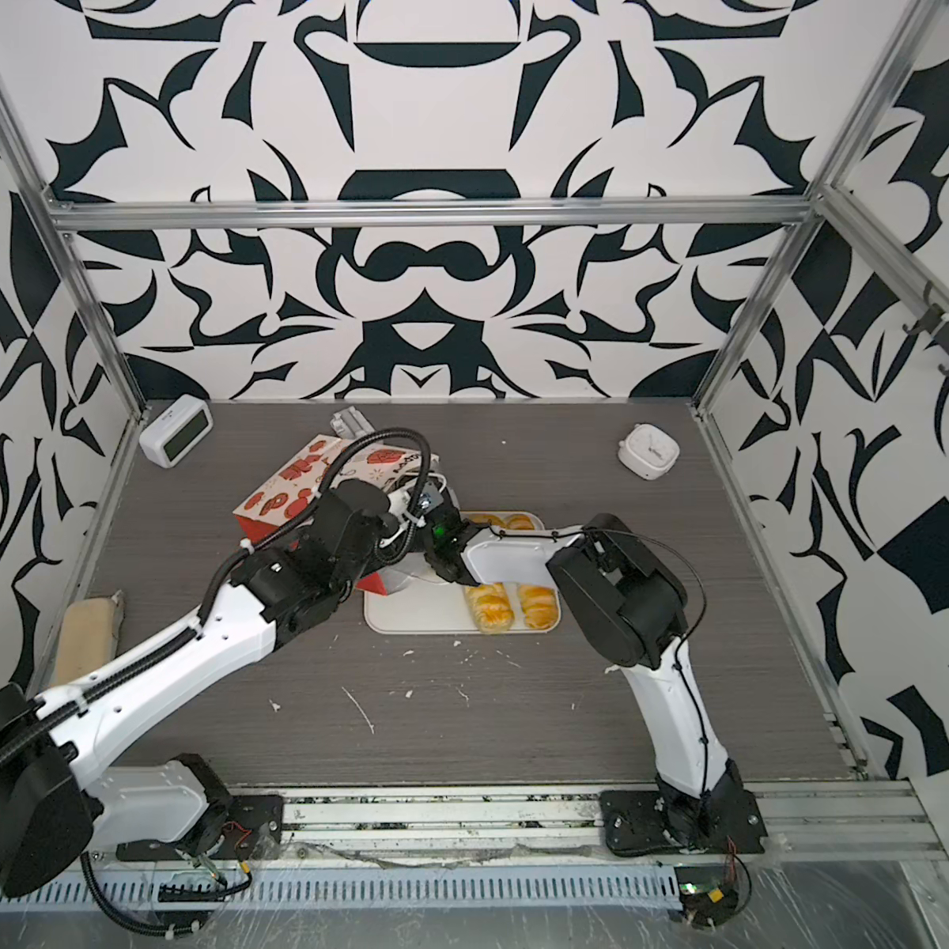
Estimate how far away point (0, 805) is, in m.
0.398
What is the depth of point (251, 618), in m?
0.514
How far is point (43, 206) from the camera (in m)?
0.926
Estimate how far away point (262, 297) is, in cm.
109.1
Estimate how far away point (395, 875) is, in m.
0.720
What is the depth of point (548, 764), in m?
0.804
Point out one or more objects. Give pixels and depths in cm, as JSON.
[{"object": "white round timer", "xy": [648, 451], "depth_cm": 111.0}, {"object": "white digital clock", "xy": [177, 428], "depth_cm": 108.9}, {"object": "aluminium base rail", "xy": [472, 848], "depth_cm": 74.0}]
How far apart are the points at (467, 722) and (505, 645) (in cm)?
12.6
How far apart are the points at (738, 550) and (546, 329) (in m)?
0.525
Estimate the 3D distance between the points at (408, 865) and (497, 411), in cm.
82.8
